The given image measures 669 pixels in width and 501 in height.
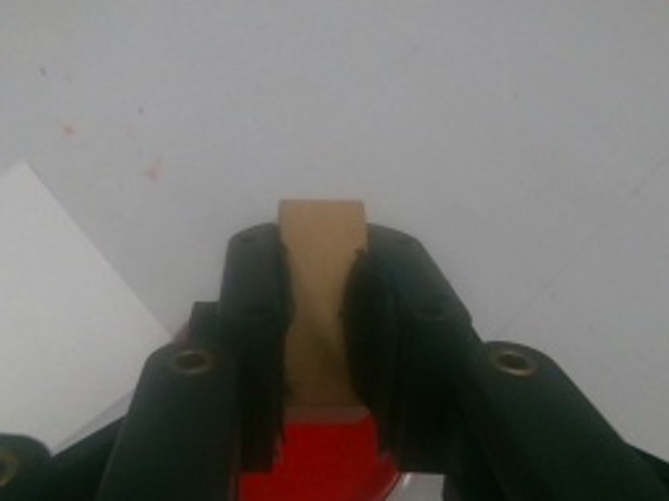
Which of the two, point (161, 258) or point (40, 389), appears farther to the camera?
point (161, 258)

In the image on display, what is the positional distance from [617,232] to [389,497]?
5.87 inches

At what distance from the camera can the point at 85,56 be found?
25.6 centimetres

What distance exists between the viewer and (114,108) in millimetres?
240

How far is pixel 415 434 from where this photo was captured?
0.267 feet

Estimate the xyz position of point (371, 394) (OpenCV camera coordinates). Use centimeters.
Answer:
(0.5, 2.3, 9.0)

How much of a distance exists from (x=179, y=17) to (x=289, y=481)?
0.758 feet

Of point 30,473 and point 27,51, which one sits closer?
point 30,473

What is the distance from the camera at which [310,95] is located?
0.856 ft

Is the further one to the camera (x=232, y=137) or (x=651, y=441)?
(x=232, y=137)

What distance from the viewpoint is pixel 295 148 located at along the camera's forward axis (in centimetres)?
24.2

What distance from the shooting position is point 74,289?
0.189m

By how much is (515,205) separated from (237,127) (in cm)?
12.0

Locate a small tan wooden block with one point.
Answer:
[318, 250]

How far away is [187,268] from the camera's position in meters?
0.201

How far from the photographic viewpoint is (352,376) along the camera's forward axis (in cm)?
9.6

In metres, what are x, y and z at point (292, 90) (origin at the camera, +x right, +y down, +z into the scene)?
(-0.020, -0.073, 0.261)

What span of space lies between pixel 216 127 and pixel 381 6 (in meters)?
0.125
